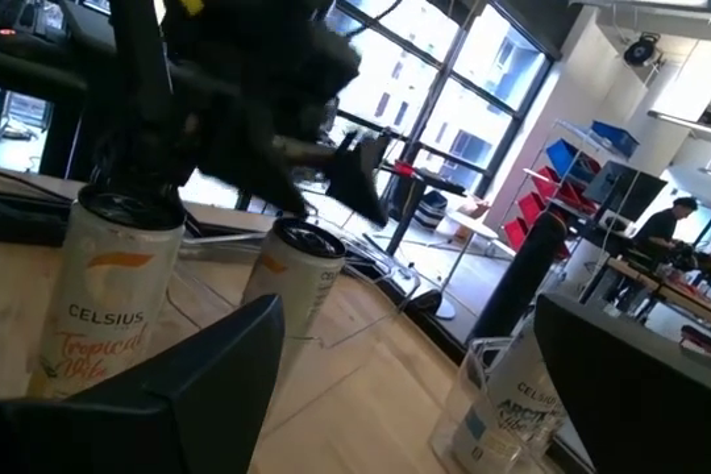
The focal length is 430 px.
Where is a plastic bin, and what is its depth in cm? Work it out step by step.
Position in the image: (623, 140)
Opposite edges: (597, 121), (634, 151)
Apparent size = sqrt((634 - 597)**2 + (151 - 121)**2) = 48 px
Actual size ~ 48.1 cm
Depth = focal length * actual size / apparent size = 430 * 48.1 / 48 = 430.9 cm
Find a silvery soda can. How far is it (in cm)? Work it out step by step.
Position in the image: (518, 407)
Opposite edges: (486, 386), (557, 424)
Apparent size = sqrt((557 - 486)**2 + (424 - 386)**2) = 81 px
Actual size ~ 6.9 cm
Depth = focal length * actual size / apparent size = 430 * 6.9 / 81 = 36.6 cm
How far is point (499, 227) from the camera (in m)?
4.852
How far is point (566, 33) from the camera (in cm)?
447.9
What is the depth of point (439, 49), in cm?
394.8
